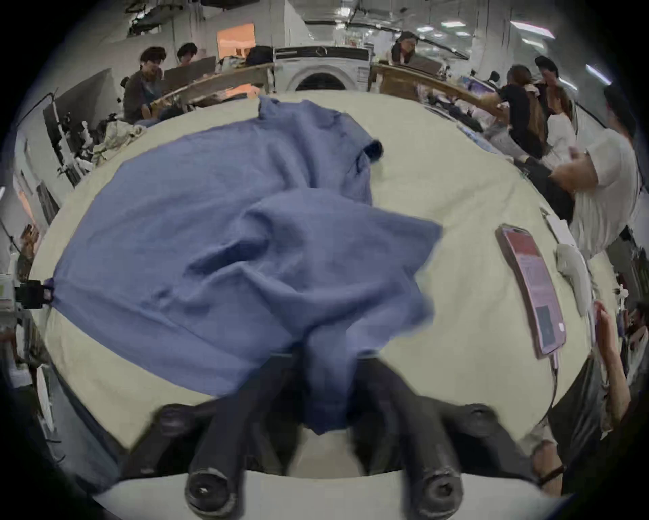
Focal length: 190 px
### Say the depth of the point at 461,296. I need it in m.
Around 0.130 meters.

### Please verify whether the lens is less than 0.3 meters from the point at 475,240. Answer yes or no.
Yes.

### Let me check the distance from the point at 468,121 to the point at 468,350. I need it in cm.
Around 422.1 centimeters.

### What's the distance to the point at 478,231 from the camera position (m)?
Around 0.169 meters.

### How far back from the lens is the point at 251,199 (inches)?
Around 6.3 inches.

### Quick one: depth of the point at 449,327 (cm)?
Around 11.8 centimeters.

